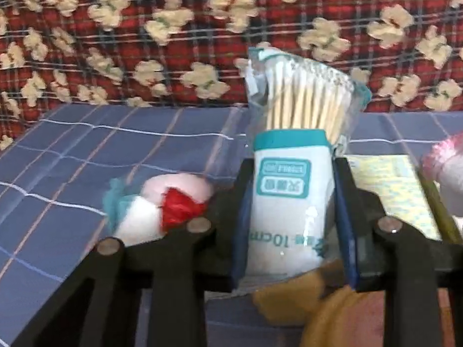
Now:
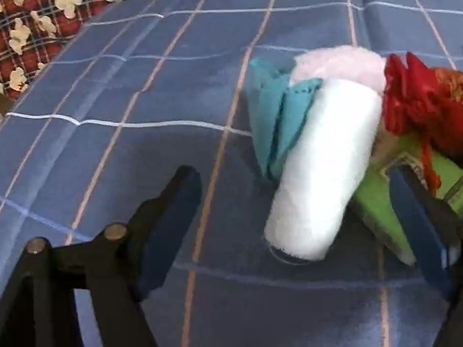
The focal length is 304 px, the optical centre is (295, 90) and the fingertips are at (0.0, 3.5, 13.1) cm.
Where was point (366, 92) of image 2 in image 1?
[151, 209]
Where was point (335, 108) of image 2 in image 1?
[132, 215]
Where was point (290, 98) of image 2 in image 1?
[119, 206]
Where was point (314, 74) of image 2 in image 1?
[141, 192]
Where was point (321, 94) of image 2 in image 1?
[130, 206]
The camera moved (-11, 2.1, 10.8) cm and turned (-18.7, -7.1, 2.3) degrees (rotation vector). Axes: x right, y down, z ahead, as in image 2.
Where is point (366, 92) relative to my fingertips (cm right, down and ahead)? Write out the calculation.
In image 1: (151, 209)
Lens distortion: too large to triangulate
Estimated depth: about 12.0 cm
Right of the camera = (x - centre x) * depth / focal length = (366 - 295) * 12.0 / 304 = 2.8 cm
Down from the camera = (y - centre y) * depth / focal length = (92 - 90) * 12.0 / 304 = 0.1 cm
Offset = (right, down, depth) - fingertips = (2.8, 0.1, 12.0) - (0.0, 3.5, 13.1) = (2.8, -3.4, -1.1) cm
Between the fingers? no
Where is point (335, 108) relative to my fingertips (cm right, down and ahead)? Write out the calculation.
In image 1: (132, 215)
Lens distortion: too large to triangulate
Estimated depth: about 11.8 cm
Right of the camera = (x - centre x) * depth / focal length = (335 - 295) * 11.8 / 304 = 1.6 cm
Down from the camera = (y - centre y) * depth / focal length = (108 - 90) * 11.8 / 304 = 0.7 cm
Offset = (right, down, depth) - fingertips = (1.6, 0.7, 11.8) - (0.0, 3.5, 13.1) = (1.6, -2.8, -1.3) cm
Between the fingers? no
